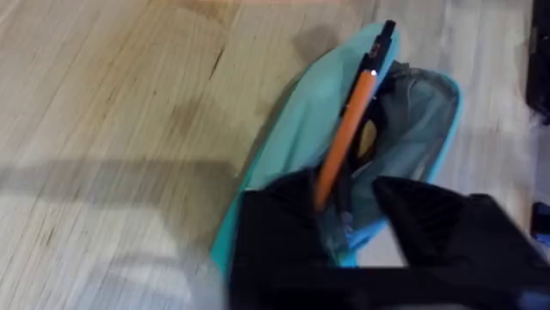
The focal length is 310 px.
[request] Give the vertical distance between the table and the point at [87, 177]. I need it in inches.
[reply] 0.0
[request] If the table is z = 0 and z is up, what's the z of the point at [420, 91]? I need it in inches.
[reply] 2.4
